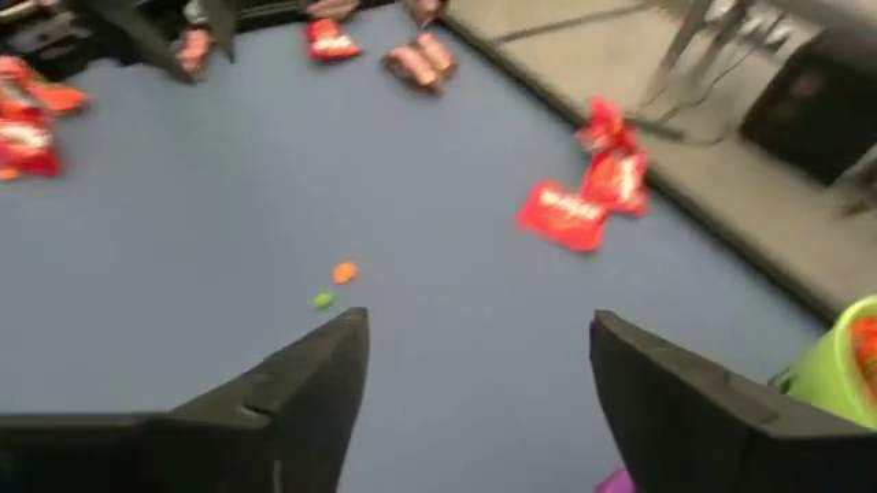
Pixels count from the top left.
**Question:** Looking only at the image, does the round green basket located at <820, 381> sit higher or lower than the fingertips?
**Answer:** lower

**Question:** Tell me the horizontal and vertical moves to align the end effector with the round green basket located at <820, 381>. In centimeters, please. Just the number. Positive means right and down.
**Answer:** [22.0, 11.5]

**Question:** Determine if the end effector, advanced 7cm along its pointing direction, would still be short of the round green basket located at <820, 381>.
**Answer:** yes

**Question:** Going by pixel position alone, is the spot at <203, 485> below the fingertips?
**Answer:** yes

